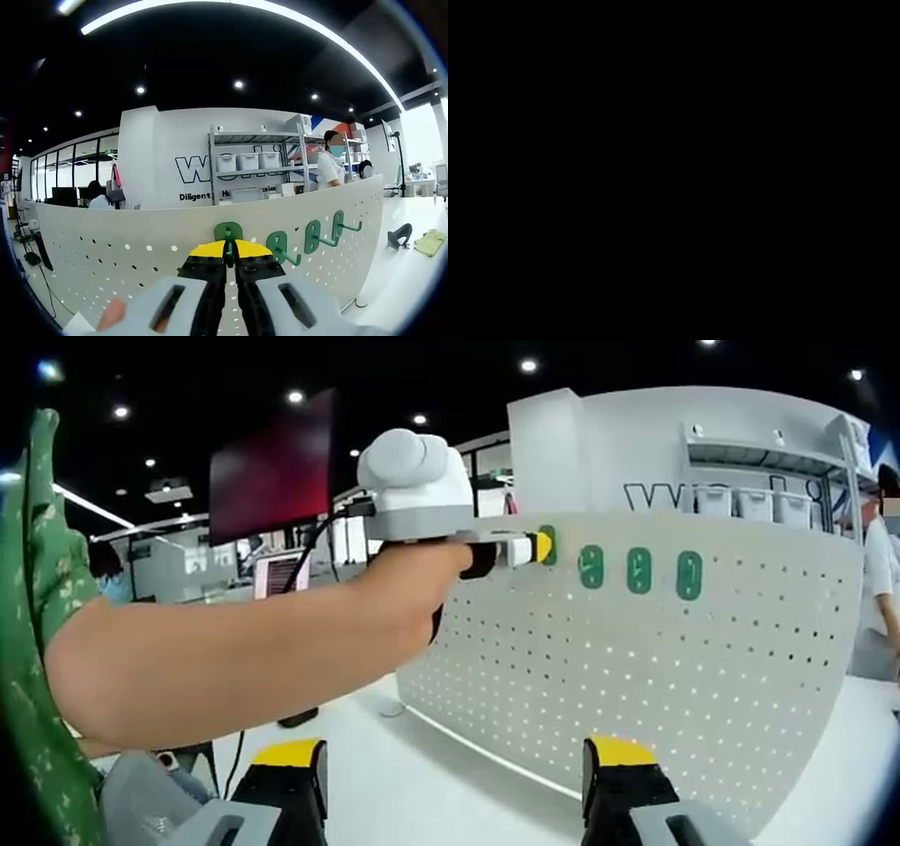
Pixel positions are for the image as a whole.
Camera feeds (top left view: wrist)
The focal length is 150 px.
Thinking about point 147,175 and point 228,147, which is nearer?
point 147,175

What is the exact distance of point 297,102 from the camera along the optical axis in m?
2.949

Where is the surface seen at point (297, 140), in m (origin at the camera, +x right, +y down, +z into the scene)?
(1.378, -0.607, 2.688)

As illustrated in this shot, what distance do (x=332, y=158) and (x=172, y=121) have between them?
2550 millimetres

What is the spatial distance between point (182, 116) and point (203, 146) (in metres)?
0.731

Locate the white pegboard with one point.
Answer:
[112, 252]

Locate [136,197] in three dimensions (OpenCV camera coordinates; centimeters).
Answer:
(-150.2, 42.1, 208.7)

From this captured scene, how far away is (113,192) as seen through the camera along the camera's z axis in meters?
1.827

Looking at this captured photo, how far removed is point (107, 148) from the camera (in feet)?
8.463

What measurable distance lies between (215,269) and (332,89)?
154.46 inches

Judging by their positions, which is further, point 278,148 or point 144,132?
point 278,148

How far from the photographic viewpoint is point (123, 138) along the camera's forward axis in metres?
2.085

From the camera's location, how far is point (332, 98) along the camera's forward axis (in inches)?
107.40

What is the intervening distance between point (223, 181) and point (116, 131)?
2740 millimetres

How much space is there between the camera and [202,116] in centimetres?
261.5

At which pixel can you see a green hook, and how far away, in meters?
(228, 234), 0.122 meters

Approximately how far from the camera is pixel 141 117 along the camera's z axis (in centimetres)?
218.7

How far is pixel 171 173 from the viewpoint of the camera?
7.921 feet
